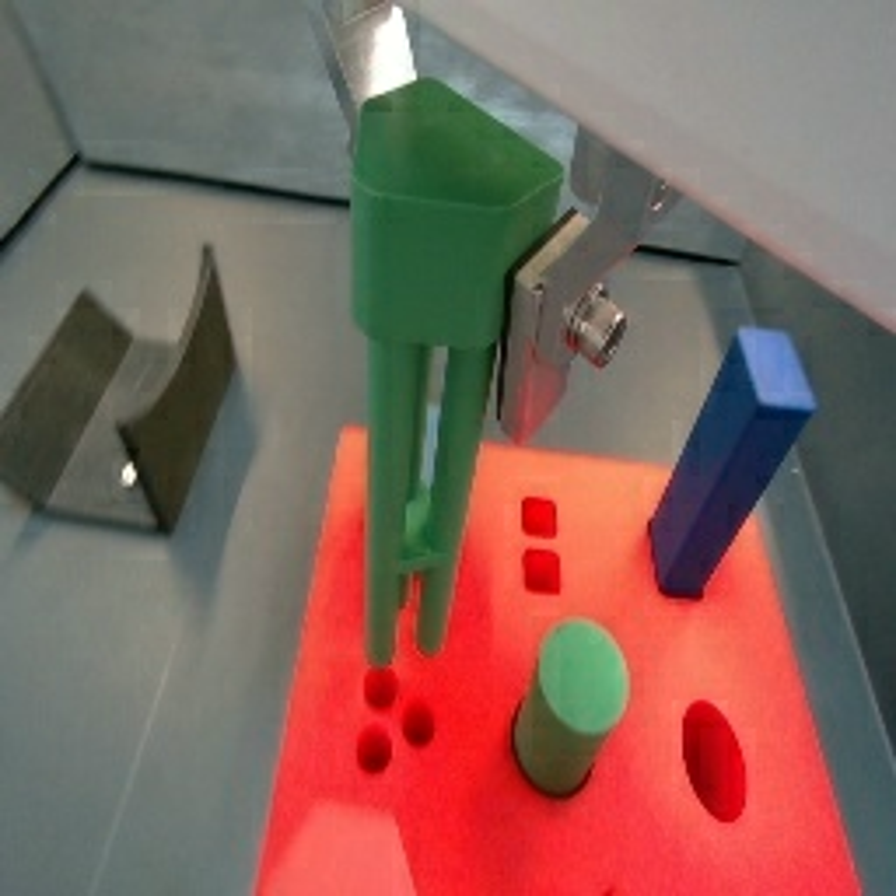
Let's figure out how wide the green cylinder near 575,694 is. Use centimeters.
3.1 centimetres
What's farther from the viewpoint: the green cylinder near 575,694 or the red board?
the red board
